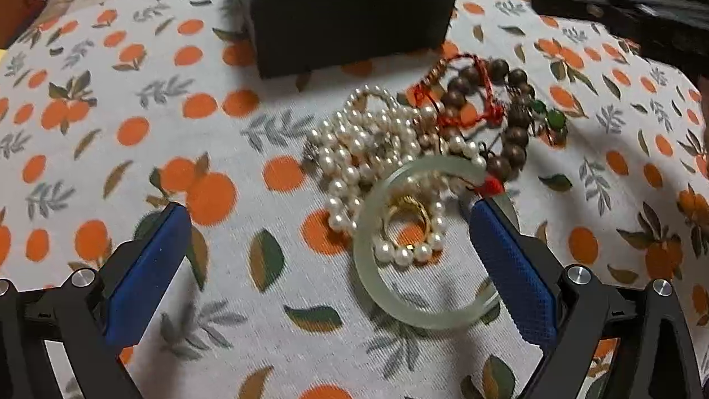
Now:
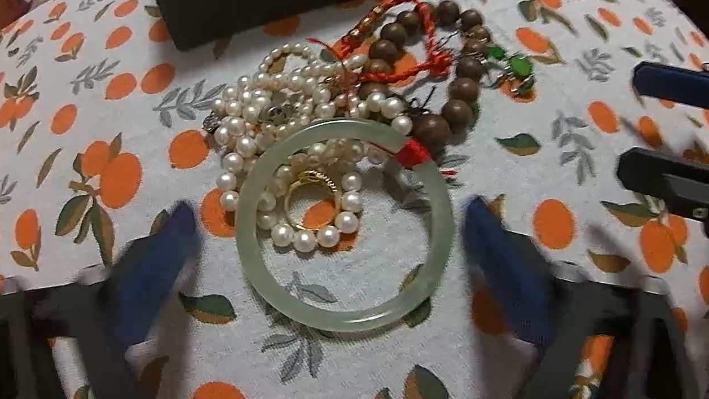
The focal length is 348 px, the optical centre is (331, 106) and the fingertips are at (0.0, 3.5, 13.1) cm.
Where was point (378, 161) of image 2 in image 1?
[457, 191]
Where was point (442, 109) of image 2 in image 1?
[502, 152]
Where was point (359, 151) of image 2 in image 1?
[446, 183]
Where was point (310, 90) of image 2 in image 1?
[398, 129]
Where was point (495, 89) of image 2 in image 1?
[536, 137]
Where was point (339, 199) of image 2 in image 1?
[429, 222]
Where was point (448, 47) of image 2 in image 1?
[501, 99]
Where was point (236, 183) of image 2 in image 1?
[343, 206]
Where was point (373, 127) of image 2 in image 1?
[460, 164]
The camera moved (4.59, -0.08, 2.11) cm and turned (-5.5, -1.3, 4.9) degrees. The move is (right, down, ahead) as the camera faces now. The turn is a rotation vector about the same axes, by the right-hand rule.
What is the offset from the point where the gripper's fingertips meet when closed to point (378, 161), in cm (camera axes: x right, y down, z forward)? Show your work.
In image 1: (457, 191)
Lens distortion: too large to triangulate
Depth by eye: about 12.7 cm
Right of the camera = (x - centre x) * depth / focal length = (378 - 331) * 12.7 / 348 = 1.7 cm
Down from the camera = (y - centre y) * depth / focal length = (161 - 106) * 12.7 / 348 = 2.0 cm
Offset = (right, down, depth) - fingertips = (1.7, 2.0, 12.7) - (0.0, 3.5, 13.1) = (1.7, -1.5, -0.4) cm
If I closed now, would that point be between the fingertips? maybe
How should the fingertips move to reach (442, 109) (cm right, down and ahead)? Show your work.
In image 1: (502, 152)
Lens distortion: too large to triangulate
Depth by eye: about 13.9 cm
Right of the camera: about 4.6 cm
Down from the camera: about 0.1 cm
Offset = (right, down, depth) - fingertips = (4.6, 0.1, 13.9) - (0.0, 3.5, 13.1) = (4.6, -3.4, 0.8) cm
If I closed now, would that point be between the fingertips? no
